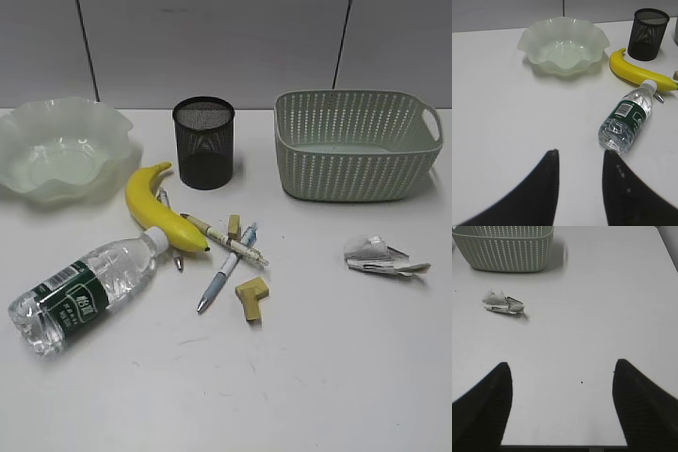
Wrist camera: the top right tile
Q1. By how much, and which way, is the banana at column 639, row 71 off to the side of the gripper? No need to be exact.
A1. Just about 131 millimetres to the right.

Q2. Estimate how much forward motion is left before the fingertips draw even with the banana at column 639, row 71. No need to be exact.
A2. That'd be 392 millimetres.

